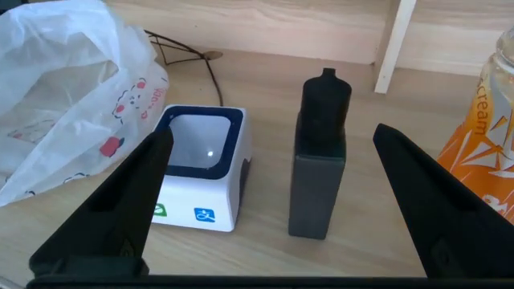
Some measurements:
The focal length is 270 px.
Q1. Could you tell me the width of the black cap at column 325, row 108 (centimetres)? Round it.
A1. 3 centimetres.

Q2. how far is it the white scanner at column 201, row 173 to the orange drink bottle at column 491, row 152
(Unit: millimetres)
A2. 204 millimetres.

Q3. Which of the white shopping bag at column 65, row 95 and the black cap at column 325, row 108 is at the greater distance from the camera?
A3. The white shopping bag.

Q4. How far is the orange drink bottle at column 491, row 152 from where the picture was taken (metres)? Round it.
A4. 0.16 metres.

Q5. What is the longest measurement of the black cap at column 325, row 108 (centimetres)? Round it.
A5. 5 centimetres.

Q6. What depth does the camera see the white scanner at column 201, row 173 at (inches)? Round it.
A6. 9 inches.

